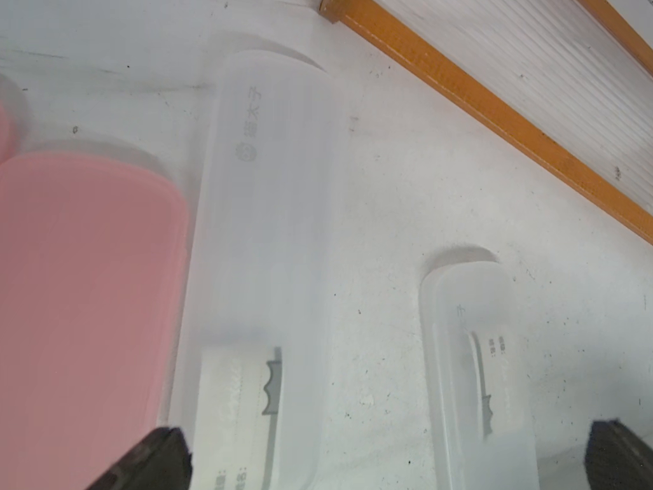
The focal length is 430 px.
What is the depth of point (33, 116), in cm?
18.5
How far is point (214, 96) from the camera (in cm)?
22.5
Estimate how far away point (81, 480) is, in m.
0.171
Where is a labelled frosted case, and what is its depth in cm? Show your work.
Pixel: (250, 381)
Opposite edges: (188, 282), (326, 299)
Size in the image = sqrt((326 - 188)**2 + (299 - 282)**2) = 139 px
Actual size ~ 7.5 cm
Distance from the camera = focal length * actual size / size in the image = 430 * 7.5 / 139 = 23.2 cm
